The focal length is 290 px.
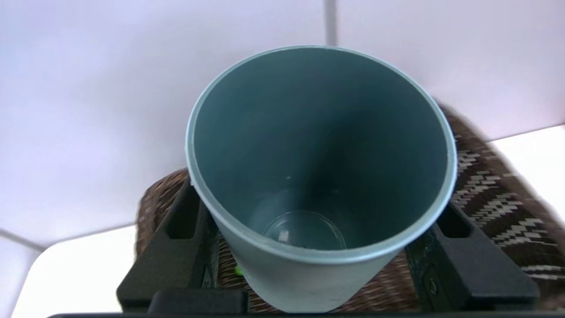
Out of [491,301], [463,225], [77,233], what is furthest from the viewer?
[77,233]

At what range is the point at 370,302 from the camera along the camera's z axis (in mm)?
264

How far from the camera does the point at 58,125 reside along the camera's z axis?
236 mm

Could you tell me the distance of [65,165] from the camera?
0.271 meters

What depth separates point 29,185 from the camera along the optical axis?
0.283 meters

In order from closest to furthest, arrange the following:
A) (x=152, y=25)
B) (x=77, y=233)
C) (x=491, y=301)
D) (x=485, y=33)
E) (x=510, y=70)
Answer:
(x=491, y=301) < (x=152, y=25) < (x=485, y=33) < (x=510, y=70) < (x=77, y=233)

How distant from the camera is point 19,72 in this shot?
0.199 meters

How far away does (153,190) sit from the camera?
10.15 inches

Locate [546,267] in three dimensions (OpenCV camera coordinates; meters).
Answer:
(0.179, 0.073, 0.191)

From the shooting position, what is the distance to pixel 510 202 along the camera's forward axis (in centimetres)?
21.3

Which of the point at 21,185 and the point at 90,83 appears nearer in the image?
the point at 90,83

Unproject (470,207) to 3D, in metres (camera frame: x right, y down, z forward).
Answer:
(0.166, 0.041, 0.248)

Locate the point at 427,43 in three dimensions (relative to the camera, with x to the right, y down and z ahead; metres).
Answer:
(0.121, -0.098, 0.235)

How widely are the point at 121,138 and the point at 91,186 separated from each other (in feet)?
0.284

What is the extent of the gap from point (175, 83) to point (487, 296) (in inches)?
8.95

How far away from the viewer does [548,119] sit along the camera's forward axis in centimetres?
34.4

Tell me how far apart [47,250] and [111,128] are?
0.844 ft

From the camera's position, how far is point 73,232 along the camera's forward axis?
368 millimetres

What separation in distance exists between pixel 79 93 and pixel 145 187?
0.418ft

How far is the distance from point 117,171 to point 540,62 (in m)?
0.430

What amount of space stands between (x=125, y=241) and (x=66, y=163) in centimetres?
13.9

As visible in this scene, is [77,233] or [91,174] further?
[77,233]

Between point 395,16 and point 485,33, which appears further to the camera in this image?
point 485,33
